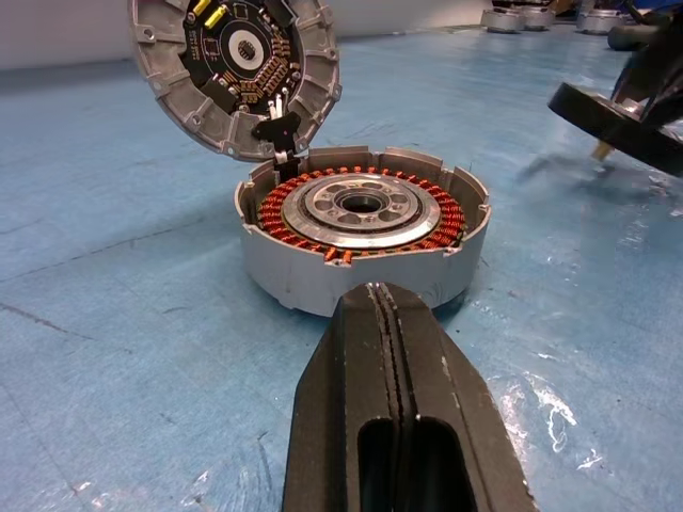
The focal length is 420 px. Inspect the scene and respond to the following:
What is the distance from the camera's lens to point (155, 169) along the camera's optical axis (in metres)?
0.25

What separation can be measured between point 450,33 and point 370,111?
24.99 inches

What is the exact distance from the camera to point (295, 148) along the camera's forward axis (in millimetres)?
181

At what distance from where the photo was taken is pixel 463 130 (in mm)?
327

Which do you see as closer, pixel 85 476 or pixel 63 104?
pixel 85 476

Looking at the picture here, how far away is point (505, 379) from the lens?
12.5 centimetres

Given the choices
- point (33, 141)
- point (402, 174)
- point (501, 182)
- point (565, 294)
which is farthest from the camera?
point (33, 141)

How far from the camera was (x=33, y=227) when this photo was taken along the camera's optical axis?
196mm

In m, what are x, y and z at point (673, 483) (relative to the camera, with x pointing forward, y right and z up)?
(0.100, 0.080, -0.054)

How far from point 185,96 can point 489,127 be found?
10.15 inches

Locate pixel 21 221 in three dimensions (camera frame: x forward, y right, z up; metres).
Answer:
(0.201, -0.153, 0.018)

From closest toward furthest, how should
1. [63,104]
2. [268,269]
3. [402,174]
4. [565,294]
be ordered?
[268,269], [565,294], [402,174], [63,104]

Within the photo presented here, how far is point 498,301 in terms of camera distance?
0.16m

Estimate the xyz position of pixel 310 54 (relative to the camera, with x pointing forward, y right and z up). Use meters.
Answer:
(0.184, -0.013, 0.090)

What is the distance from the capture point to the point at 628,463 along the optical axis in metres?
0.10

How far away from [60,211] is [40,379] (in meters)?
0.12

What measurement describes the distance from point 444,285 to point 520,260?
6.0 cm

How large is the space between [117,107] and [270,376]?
0.34 metres

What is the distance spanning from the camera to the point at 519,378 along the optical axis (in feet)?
0.41

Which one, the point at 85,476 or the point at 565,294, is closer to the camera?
the point at 85,476

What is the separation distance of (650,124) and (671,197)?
0.05m

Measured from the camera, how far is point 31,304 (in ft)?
0.49

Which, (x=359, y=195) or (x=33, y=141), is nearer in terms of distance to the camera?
(x=359, y=195)
